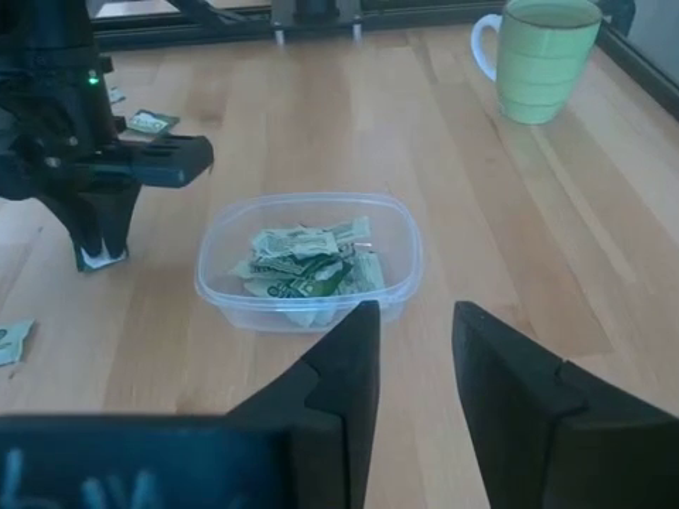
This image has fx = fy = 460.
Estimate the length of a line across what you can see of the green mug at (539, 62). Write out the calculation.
True size: about 11.2 cm
Edge pixels: (477, 62), (584, 62)
Size in the image = 584 - 477 = 107 px
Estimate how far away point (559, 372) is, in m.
0.070
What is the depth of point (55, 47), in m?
0.261
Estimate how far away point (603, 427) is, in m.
0.052
